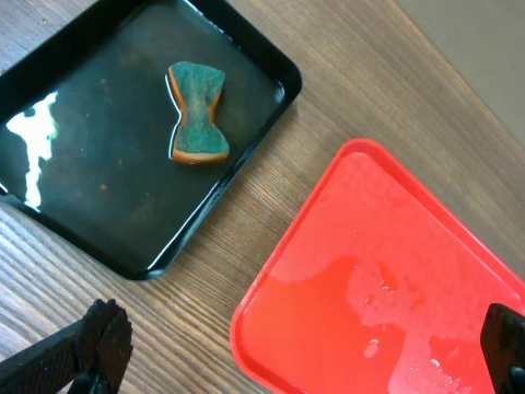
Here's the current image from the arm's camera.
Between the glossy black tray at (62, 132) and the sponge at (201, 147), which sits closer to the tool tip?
Closer one's the sponge.
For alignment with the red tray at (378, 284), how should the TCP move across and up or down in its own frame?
Move the gripper 8.8 cm to the right and 20.7 cm down.
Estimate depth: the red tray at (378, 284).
Around 42.5 cm.
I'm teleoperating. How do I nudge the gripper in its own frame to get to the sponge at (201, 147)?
Measured from the fingertips in the gripper's own frame, the sponge at (201, 147) lies 9.6 cm to the left, 3.1 cm down and 24.6 cm forward.
